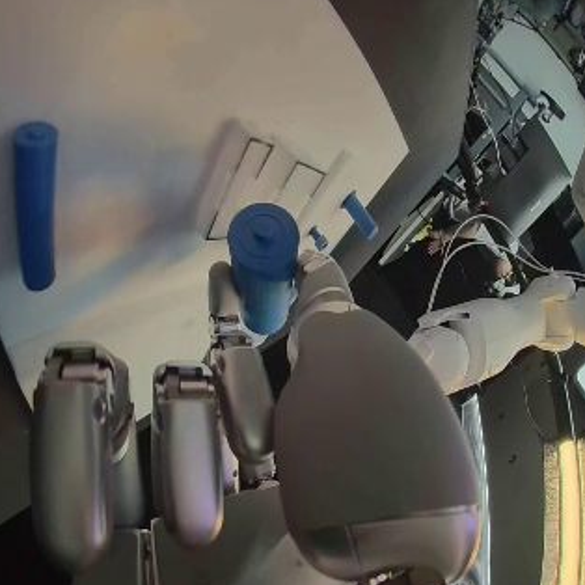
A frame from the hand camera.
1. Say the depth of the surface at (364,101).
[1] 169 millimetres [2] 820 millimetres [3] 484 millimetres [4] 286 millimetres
1
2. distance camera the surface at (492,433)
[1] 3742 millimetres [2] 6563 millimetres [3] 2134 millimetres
3
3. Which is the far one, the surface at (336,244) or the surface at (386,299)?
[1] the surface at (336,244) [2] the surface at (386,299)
2
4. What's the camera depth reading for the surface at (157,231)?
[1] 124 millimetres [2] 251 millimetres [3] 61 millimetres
1
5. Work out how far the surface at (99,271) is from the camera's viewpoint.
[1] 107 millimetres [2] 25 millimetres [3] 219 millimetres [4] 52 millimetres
1
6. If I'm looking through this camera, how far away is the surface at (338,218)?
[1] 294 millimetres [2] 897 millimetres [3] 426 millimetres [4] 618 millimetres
1
